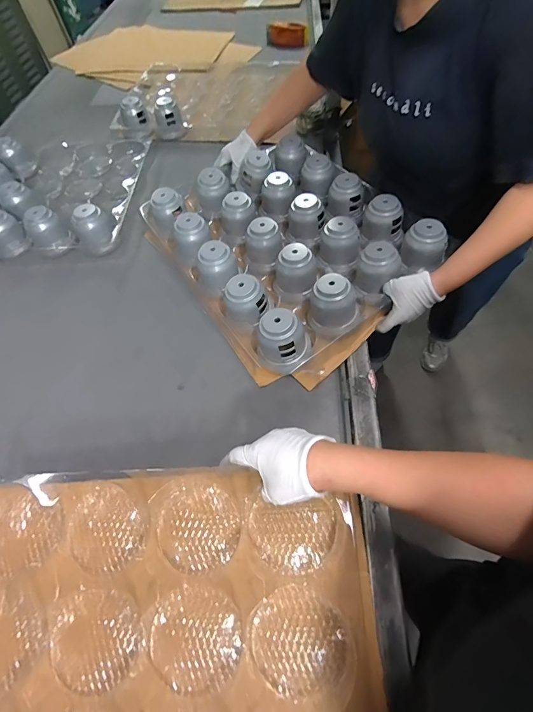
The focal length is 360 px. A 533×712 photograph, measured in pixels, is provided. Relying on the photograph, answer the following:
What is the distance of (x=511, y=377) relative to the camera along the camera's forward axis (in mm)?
1446

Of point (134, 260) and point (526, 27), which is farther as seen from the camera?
point (134, 260)

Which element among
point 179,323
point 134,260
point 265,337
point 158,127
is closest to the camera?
point 265,337

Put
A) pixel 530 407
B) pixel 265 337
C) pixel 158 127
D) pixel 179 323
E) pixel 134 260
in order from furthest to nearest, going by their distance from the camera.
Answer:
pixel 530 407 > pixel 158 127 > pixel 134 260 > pixel 179 323 > pixel 265 337

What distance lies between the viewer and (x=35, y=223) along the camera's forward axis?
78.0 centimetres

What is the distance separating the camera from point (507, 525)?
27.9 centimetres

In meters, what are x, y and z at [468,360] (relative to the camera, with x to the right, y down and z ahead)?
(0.836, 0.020, 1.480)

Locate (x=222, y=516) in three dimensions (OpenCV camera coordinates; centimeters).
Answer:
(-5.0, 18.2, 40.7)

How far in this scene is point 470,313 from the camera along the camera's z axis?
108.4cm

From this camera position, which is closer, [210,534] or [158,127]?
[210,534]

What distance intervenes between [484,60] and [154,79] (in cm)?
130.9

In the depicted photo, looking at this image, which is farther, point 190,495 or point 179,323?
point 179,323

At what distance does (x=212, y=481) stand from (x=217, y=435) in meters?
0.147

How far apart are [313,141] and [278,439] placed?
1.021 metres

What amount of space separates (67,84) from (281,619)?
1977 millimetres

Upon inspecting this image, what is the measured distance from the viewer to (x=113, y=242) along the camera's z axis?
797 mm

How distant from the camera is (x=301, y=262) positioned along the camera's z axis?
640 mm

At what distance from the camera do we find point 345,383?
0.589 metres

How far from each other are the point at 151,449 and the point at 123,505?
0.433 ft

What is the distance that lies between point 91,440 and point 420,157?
28.18 inches

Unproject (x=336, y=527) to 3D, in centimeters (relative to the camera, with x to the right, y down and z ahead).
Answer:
(7.8, 19.1, 39.9)

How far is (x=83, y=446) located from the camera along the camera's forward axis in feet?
1.801

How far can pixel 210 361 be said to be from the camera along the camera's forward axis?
63.5 cm
